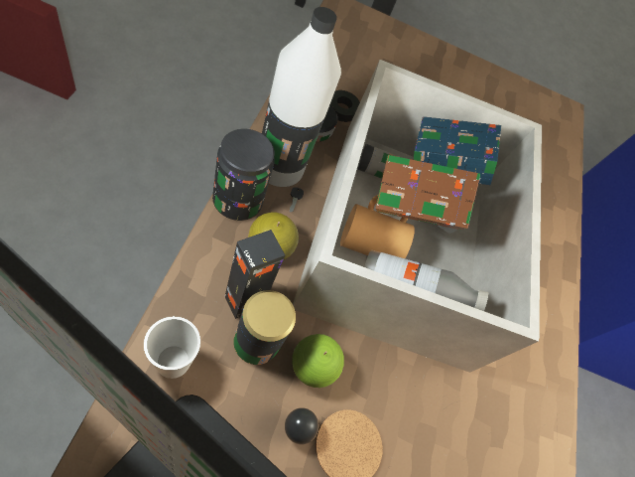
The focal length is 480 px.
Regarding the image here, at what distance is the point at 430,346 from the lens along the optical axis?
0.71 metres

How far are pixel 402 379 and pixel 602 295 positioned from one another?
1280 millimetres

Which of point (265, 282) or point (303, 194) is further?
point (303, 194)

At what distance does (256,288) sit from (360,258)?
0.23 meters

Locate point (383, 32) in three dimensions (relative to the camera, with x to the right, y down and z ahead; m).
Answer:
(0.153, -0.478, 1.112)

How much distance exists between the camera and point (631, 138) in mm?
1880

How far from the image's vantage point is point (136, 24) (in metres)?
2.09

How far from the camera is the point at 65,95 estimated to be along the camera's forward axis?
1791 mm

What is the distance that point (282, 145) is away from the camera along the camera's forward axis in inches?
29.17

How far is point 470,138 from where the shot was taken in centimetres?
77.8

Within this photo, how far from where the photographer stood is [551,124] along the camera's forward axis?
43.48 inches

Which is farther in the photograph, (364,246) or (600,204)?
(600,204)

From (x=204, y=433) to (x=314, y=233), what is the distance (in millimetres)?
625

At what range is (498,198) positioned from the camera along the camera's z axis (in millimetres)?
852

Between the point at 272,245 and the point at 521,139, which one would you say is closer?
the point at 272,245

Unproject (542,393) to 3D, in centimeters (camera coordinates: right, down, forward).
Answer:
(36.1, 24.8, 77.0)

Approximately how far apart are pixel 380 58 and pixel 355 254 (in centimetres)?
50.8

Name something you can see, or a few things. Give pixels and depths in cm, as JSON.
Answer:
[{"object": "bottle", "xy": [302, 96], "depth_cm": 65.0}, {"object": "box", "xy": [459, 145], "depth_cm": 77.2}, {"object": "ball", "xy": [302, 425], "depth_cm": 61.1}]
